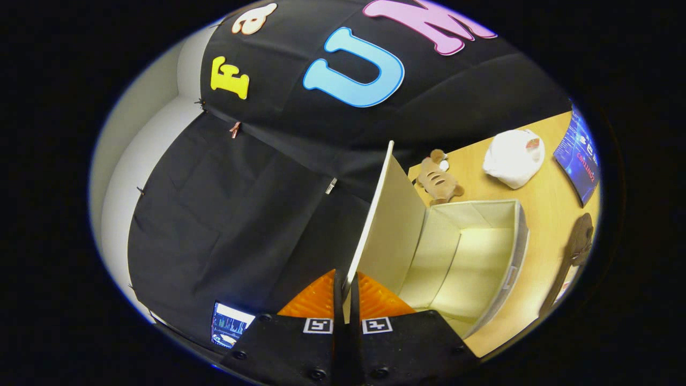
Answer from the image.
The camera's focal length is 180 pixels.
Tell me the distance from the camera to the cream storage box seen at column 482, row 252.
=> 30.5 centimetres.
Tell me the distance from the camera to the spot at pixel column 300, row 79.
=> 51.5 centimetres.
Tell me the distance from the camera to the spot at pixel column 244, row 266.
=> 71.5 centimetres.
